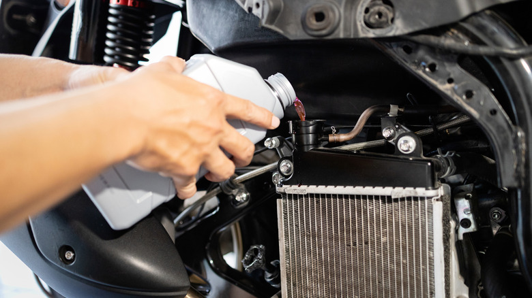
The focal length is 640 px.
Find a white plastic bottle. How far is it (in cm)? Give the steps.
Position in the image: (156, 189)
Opposite edges: (103, 213), (281, 75)
Size in the image = √((281 - 103)² + (213 - 75)²) = 225 px
Real size ≈ 23.0 cm
Distance from the camera = focal length × real size / size in the image = 640 × 23.0 / 225 = 65.4 cm
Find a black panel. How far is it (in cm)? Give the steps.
Position in the image: (360, 169)
Opposite edges: (294, 167), (434, 173)
Size in the image = √((434 - 294)² + (173 - 167)²) = 140 px
Real size ≈ 14.4 cm
Distance from the camera = focal length × real size / size in the image = 640 × 14.4 / 140 = 65.8 cm
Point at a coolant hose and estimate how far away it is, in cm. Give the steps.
Position in the image: (361, 123)
Opposite edges: (329, 142), (395, 105)
Size in the image = √((395 - 329)² + (142 - 105)²) = 76 px
Real size ≈ 8.3 cm
Distance from the camera = focal length × real size / size in the image = 640 × 8.3 / 76 = 69.9 cm
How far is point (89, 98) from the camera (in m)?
0.500
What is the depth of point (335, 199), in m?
0.684
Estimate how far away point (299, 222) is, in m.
0.711
